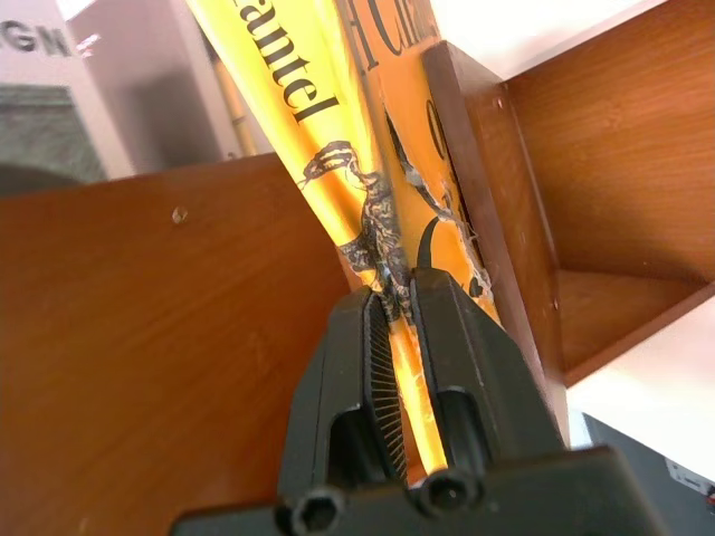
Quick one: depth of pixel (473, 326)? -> 76 millimeters
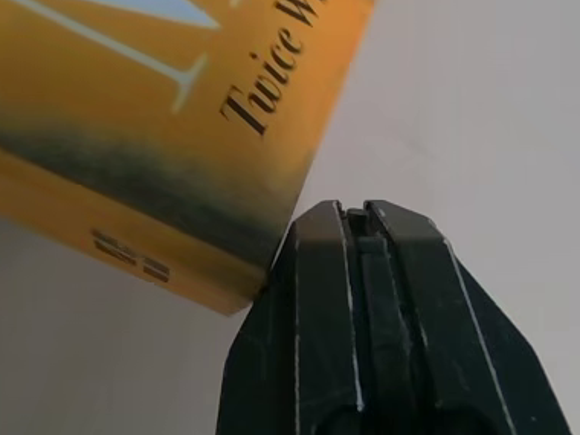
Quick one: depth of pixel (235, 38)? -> 87 millimeters
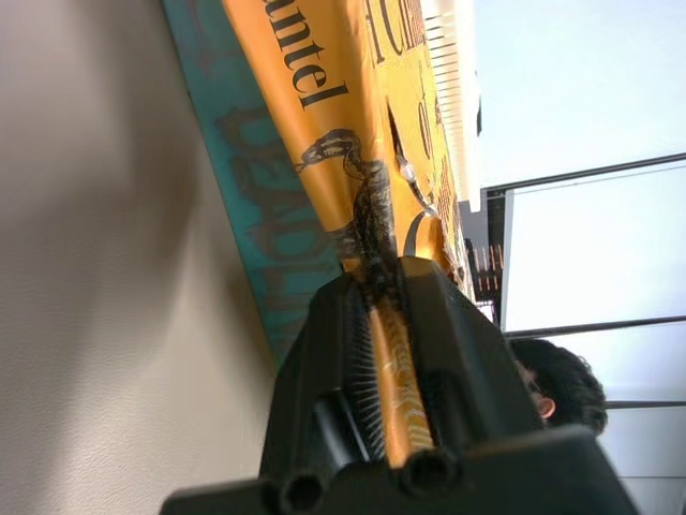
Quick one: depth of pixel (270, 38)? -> 79 millimeters
